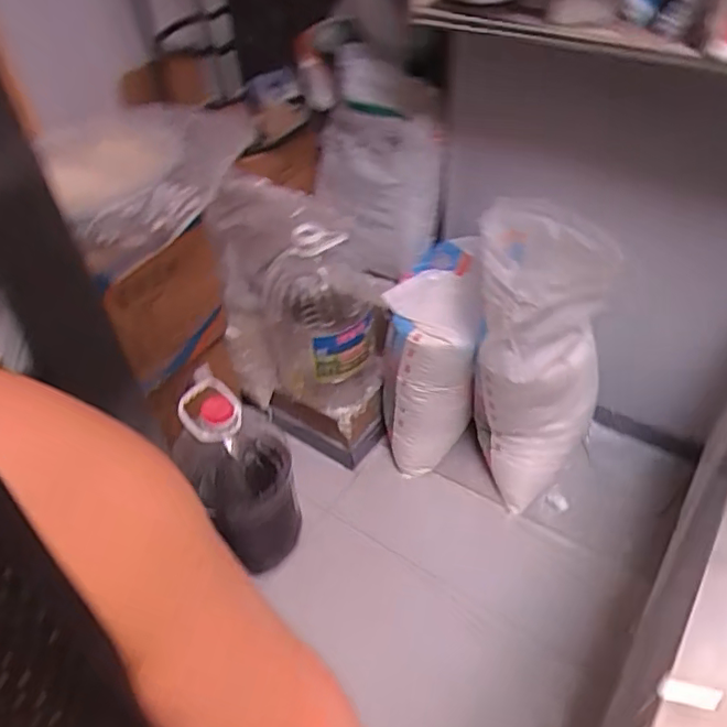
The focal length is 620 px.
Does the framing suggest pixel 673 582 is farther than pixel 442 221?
No

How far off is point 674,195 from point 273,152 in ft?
3.370

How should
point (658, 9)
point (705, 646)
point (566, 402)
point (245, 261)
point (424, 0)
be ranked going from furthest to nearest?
point (245, 261) → point (566, 402) → point (424, 0) → point (658, 9) → point (705, 646)

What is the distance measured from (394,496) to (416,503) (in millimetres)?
65

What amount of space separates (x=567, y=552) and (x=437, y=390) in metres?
0.552

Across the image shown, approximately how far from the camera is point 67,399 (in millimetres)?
257

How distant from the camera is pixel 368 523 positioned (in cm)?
170.4

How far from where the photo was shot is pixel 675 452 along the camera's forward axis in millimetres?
1661

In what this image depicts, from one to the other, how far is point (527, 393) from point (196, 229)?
2.736ft

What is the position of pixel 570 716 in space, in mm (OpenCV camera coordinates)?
(456, 780, 1371)

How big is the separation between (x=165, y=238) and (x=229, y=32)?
3.116ft

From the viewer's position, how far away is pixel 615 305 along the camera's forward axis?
1.244 m

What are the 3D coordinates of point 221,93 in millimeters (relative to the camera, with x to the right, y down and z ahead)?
(-381, -727, 1669)

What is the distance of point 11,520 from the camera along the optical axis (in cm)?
20.1

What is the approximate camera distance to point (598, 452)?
174.6 cm

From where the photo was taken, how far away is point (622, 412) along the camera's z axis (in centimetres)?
172.3

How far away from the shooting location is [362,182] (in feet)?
5.345

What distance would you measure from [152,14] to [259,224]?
52.4 centimetres

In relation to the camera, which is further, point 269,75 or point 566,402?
point 269,75

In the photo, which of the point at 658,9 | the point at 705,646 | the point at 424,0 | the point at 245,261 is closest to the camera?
the point at 705,646

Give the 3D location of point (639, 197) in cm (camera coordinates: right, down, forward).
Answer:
(60.8, -36.5, 136.8)

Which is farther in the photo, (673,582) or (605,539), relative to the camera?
(605,539)

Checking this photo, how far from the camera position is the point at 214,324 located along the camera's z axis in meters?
1.578
